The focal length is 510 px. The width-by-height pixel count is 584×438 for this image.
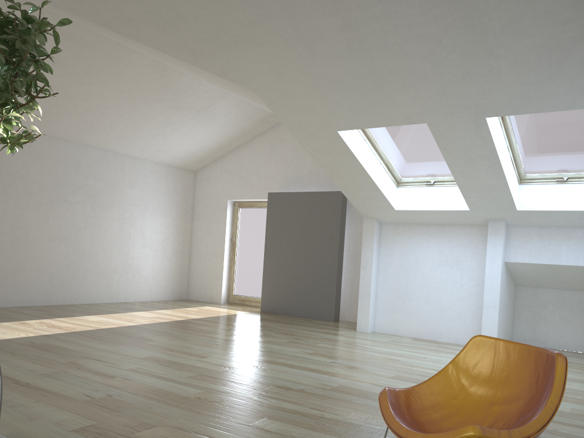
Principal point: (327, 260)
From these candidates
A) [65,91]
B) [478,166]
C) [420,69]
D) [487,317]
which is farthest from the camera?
[65,91]

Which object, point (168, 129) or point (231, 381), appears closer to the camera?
point (231, 381)

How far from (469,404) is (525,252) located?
4720 mm

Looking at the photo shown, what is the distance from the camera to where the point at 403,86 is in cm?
470

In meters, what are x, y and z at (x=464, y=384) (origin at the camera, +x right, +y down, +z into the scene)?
(0.65, 0.59, 2.41)

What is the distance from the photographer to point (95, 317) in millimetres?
7258

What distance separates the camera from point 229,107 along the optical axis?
8.79m

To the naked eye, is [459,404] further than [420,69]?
No

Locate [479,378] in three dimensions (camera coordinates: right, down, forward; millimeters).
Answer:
(723, 555, 2393)

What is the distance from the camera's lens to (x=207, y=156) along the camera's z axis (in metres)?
10.4

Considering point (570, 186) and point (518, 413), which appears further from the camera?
point (570, 186)

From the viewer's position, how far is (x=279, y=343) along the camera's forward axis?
6.13 meters

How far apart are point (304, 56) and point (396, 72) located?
0.86 meters

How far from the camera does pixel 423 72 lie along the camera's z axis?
176 inches

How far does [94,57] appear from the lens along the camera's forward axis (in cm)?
672

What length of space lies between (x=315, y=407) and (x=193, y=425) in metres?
0.89

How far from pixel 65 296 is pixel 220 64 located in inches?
217

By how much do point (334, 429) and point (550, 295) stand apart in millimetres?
5171

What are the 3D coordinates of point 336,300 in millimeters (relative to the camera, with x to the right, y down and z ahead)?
(167, 685, 8705)

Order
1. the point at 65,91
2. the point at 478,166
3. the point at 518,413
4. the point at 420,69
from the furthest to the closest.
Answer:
the point at 65,91
the point at 478,166
the point at 420,69
the point at 518,413

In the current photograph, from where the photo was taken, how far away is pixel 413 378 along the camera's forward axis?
4.65 metres

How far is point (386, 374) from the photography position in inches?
187

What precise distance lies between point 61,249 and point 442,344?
637cm
